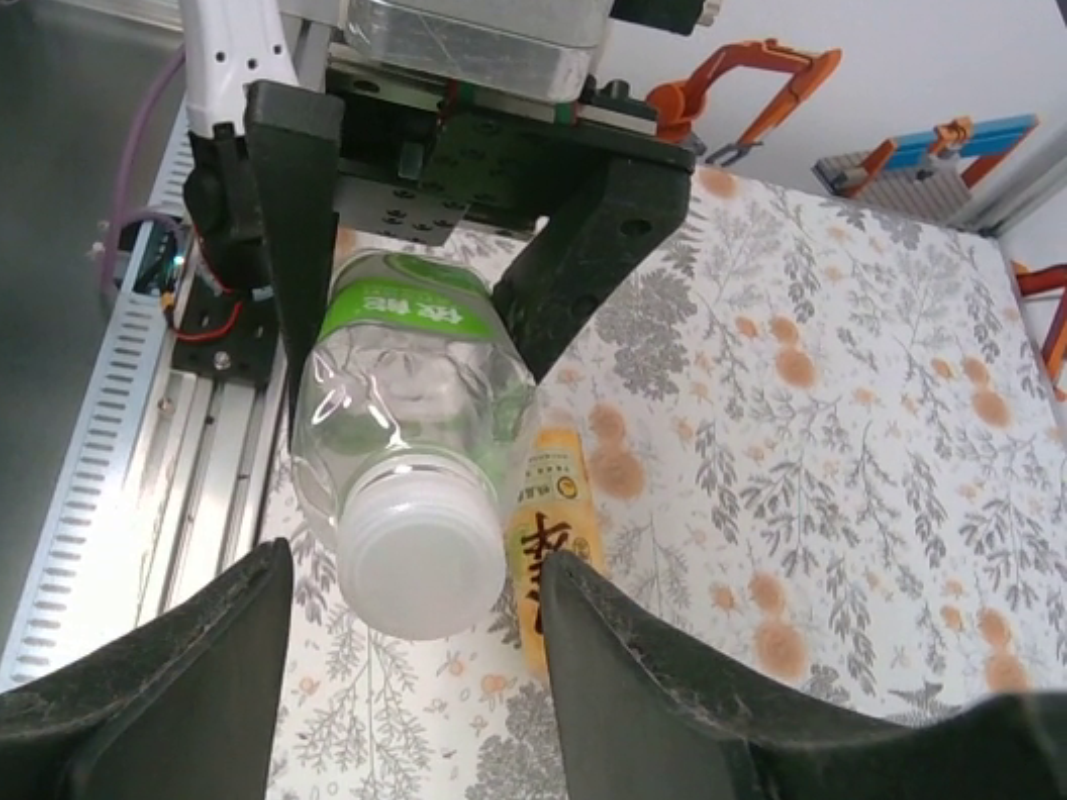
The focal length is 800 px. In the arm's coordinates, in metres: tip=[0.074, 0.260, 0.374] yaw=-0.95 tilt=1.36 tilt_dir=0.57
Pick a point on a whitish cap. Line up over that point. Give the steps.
Whitish cap: at (421, 558)
Going straight down, the gripper lands at: (415, 565)
Offset right in the picture ≈ 0.001 m
Offset up in the picture ≈ 0.001 m
Picture right, in the arm's axes = (cos(yaw), sin(yaw)) = (cos(-0.95), sin(-0.95)) = (0.582, -0.813)
Picture up, in the arm's axes = (-sin(yaw), cos(yaw)) = (0.813, 0.582)
Move = offset right · picture right + offset up · picture up = 0.001 · (0.582, -0.813) + 0.001 · (0.813, 0.582) = (0.001, 0.000) m
Target = tip + move = (0.074, 0.260) + (0.001, 0.000) = (0.075, 0.260) m
Distance to move = √(0.001² + 0.000²) = 0.001 m
Lined up before moving (within 0.02 m)? 0.001 < 0.02, so yes
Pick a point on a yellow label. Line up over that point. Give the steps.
Yellow label: at (552, 524)
Going straight down, the gripper lands at: (415, 565)
Offset right in the picture ≈ 0.157 m
Offset up in the picture ≈ 0.151 m
Picture right, in the arm's axes = (cos(yaw), sin(yaw)) = (cos(-0.95), sin(-0.95)) = (0.582, -0.813)
Picture up, in the arm's axes = (-sin(yaw), cos(yaw)) = (0.813, 0.582)
Move = offset right · picture right + offset up · picture up = 0.157 · (0.582, -0.813) + 0.151 · (0.813, 0.582) = (0.214, -0.040) m
Target = tip + move = (0.074, 0.260) + (0.214, -0.040) = (0.288, 0.220) m
Distance to move = √(0.214² + (-0.040)²) = 0.218 m
Lined up before moving (within 0.02 m)? 0.218 ≥ 0.02, so no
